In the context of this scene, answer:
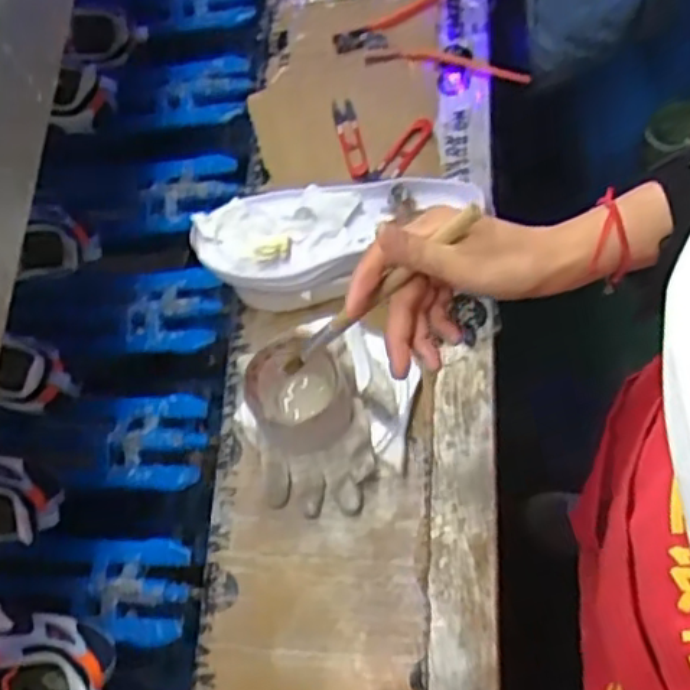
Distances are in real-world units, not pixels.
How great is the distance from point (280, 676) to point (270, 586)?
6.9cm

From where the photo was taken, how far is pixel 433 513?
66.7cm

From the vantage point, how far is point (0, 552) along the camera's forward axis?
0.722m

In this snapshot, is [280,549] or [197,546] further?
[197,546]

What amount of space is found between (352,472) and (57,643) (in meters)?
0.283

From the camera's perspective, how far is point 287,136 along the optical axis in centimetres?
82.4

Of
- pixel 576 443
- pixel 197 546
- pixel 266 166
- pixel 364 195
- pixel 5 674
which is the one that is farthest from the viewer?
pixel 576 443

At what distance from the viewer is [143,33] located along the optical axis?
3.087 ft

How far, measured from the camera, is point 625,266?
49.7 cm

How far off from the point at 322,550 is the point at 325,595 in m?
0.036

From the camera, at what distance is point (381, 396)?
70.0 centimetres

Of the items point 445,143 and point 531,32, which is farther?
point 531,32

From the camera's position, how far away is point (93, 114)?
2.971 ft

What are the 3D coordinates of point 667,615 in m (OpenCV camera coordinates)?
(0.169, 0.143, 0.434)

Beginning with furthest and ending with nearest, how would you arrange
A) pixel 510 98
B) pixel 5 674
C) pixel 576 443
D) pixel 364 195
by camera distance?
pixel 576 443, pixel 510 98, pixel 364 195, pixel 5 674

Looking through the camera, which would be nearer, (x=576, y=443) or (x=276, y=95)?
(x=276, y=95)

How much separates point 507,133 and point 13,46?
2.404 ft

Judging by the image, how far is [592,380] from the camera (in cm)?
130.6

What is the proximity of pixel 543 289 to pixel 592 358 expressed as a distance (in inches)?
33.41

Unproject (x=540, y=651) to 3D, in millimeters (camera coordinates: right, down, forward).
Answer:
(309, 486, 1287)

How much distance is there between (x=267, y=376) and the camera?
68.7 cm

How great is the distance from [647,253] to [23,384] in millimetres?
544

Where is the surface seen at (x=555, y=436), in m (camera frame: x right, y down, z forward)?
(0.333, 0.148, 1.323)
